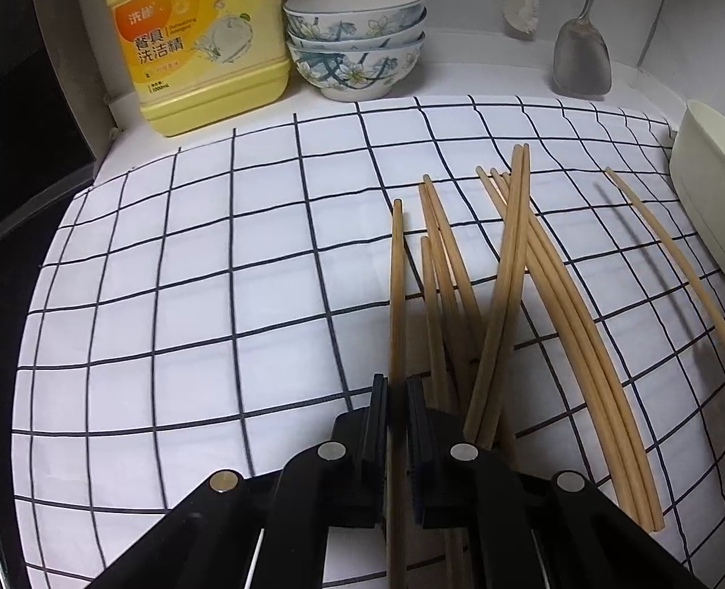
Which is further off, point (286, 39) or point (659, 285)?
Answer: point (286, 39)
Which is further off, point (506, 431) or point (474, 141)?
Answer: point (474, 141)
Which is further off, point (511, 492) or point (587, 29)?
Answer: point (587, 29)
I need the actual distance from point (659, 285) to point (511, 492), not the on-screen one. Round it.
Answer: 20 centimetres
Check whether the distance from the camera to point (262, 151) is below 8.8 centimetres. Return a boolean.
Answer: false
